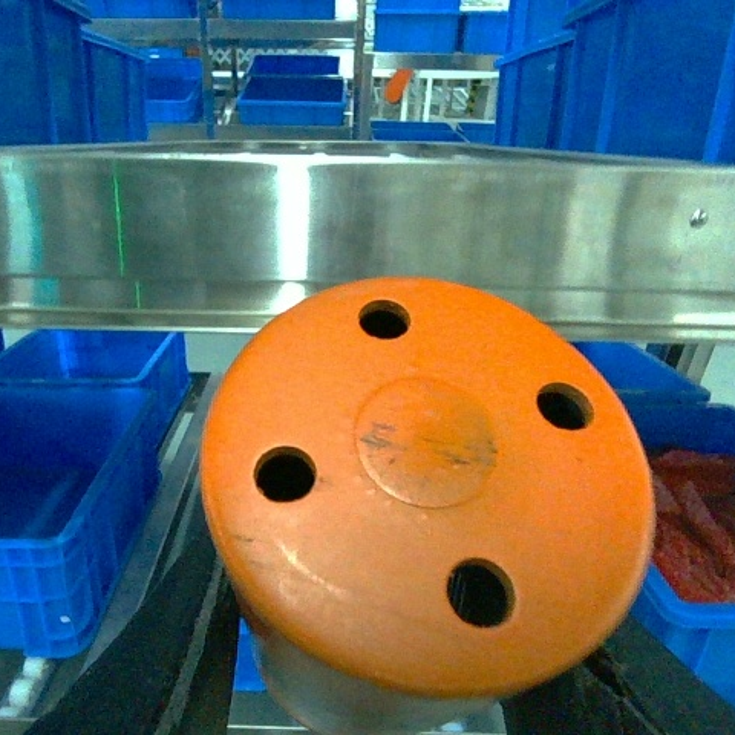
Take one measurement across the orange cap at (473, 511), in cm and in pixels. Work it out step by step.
True span ≈ 4.8 cm
Edge pixels: (223, 386), (635, 592)
Span in pixels = sqrt((635 - 223)^2 + (592 - 386)^2) = 461 px
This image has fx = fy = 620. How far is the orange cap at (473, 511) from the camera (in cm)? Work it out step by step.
Depth = focal length * true span / span in pixels = 620 * 4.8 / 461 = 6.5 cm
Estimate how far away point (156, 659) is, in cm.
6.6
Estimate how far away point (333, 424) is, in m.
0.064
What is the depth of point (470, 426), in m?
0.064
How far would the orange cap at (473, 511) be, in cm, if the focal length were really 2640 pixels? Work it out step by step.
Depth = focal length * true span / span in pixels = 2640 * 4.8 / 461 = 27.5 cm
